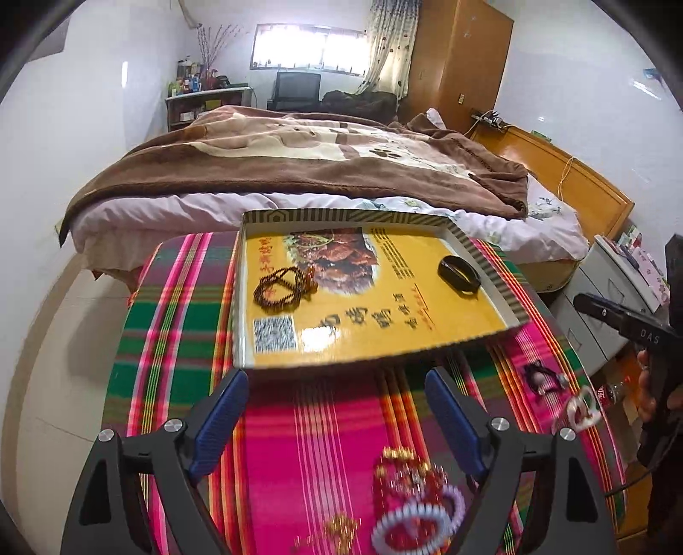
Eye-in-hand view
1. Has the surface at (191,171) got more than 30 cm of space between it and the camera?
1) Yes
2) No
1) Yes
2. Which one is more distant from the lens: the surface at (339,95) or the surface at (138,276)?
1) the surface at (138,276)
2) the surface at (339,95)
2) the surface at (339,95)
3. Along the optical axis, what's the offset from the surface at (258,434) to the surface at (223,263)?
1) 3.4 cm
2) 6.5 cm
3) 12.3 cm
3) 12.3 cm
4. Need depth of the surface at (205,326) from the camera.
1) 23.2 cm
2) 16.0 cm
1) 23.2 cm
5. does the camera sit more than 50 cm from the surface at (491,303)
1) Yes
2) No
2) No
